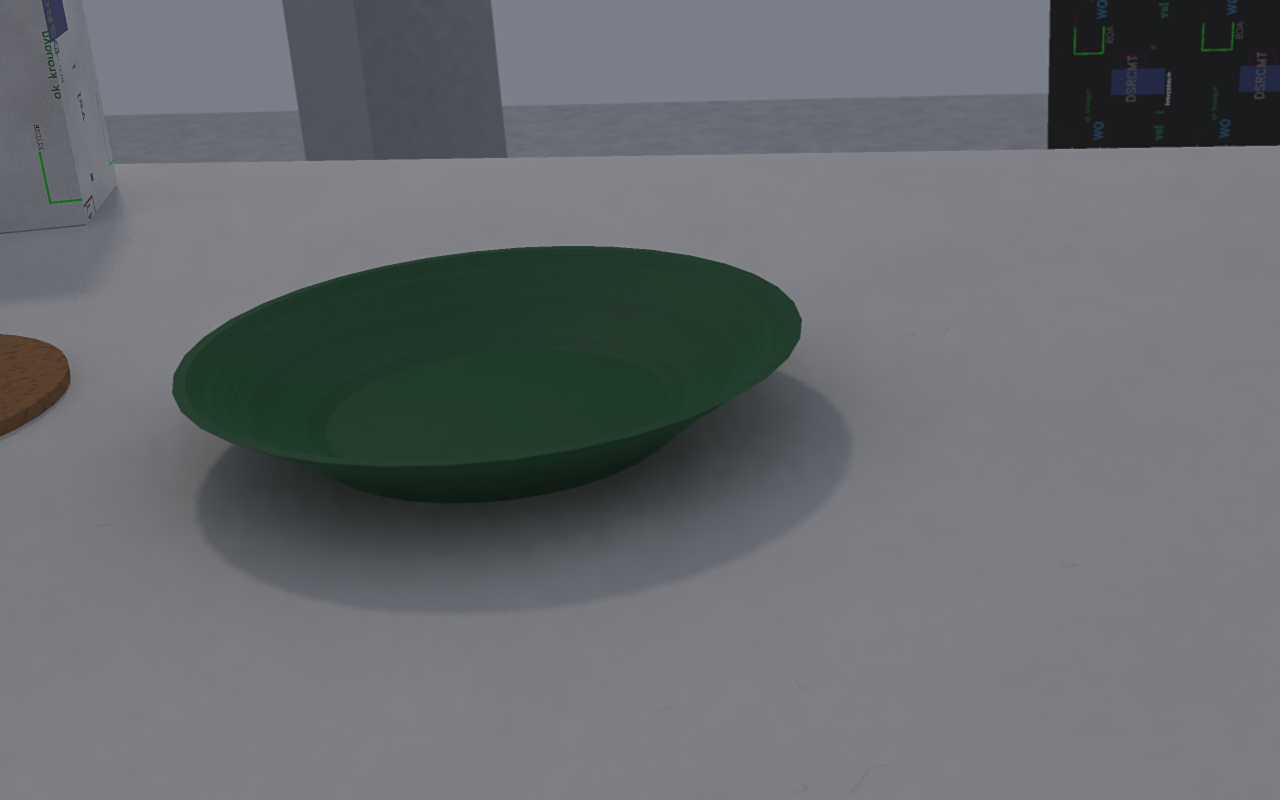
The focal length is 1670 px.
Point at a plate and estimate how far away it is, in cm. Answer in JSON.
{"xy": [488, 368], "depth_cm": 45.2}
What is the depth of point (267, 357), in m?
0.438
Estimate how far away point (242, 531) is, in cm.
37.8
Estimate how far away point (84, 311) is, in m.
0.541
